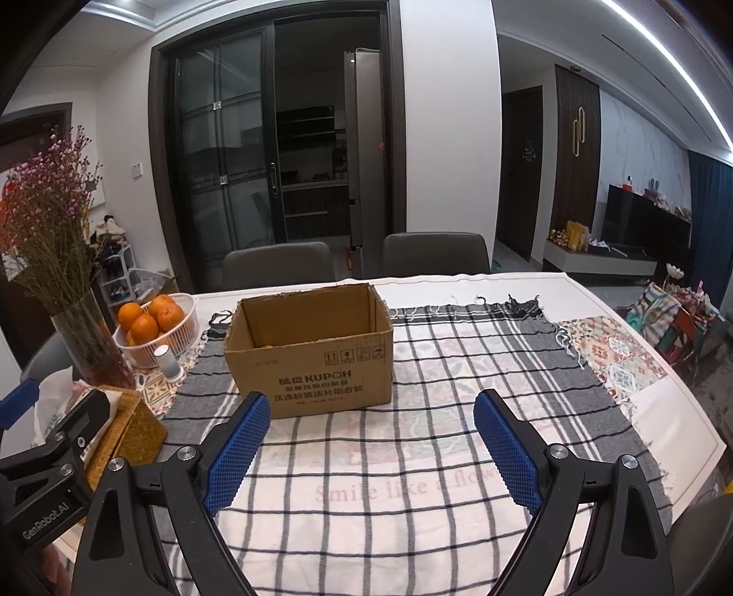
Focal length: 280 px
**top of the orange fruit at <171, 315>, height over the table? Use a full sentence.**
The top of the orange fruit at <171, 315> is 4.3 inches above the table.

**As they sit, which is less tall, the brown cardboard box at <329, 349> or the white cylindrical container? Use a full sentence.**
Of the brown cardboard box at <329, 349> and the white cylindrical container, the white cylindrical container is less tall.

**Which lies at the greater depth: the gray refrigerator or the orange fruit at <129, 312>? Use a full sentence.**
In this photo, of the gray refrigerator and the orange fruit at <129, 312>, the more distant one is the gray refrigerator.

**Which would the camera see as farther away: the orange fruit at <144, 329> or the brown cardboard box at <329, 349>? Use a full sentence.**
Of the pair the orange fruit at <144, 329> and the brown cardboard box at <329, 349>, the one farther out is the orange fruit.

